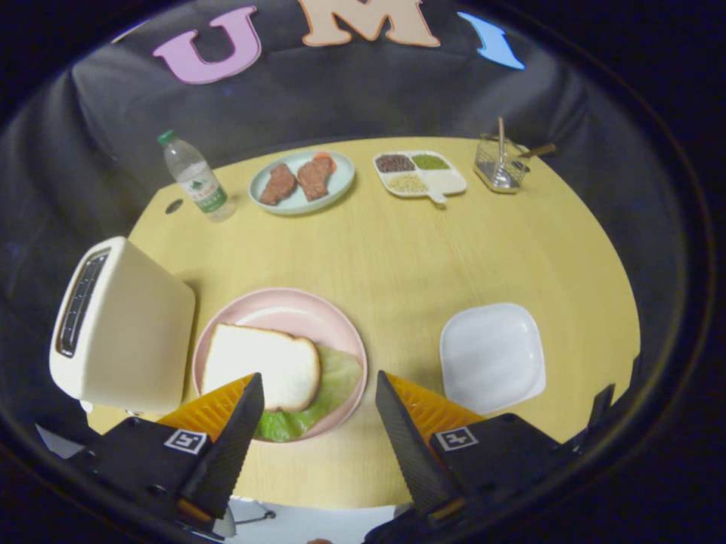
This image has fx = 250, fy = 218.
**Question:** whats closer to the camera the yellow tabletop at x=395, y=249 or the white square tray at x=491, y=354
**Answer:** Measured from the camera, the closer of the yellow tabletop at x=395, y=249 and the white square tray at x=491, y=354 is the white square tray.

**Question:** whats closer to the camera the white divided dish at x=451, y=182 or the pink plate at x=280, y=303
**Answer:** Measured from the camera, the closer of the white divided dish at x=451, y=182 and the pink plate at x=280, y=303 is the pink plate.

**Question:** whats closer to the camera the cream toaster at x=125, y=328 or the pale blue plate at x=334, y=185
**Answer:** Measured from the camera, the closer of the cream toaster at x=125, y=328 and the pale blue plate at x=334, y=185 is the cream toaster.

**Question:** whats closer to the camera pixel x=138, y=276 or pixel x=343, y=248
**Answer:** Measured from the camera, the closer of pixel x=138, y=276 and pixel x=343, y=248 is pixel x=138, y=276.

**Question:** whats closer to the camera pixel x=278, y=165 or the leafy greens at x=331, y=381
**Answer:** Measured from the camera, the closer of pixel x=278, y=165 and the leafy greens at x=331, y=381 is the leafy greens at x=331, y=381.

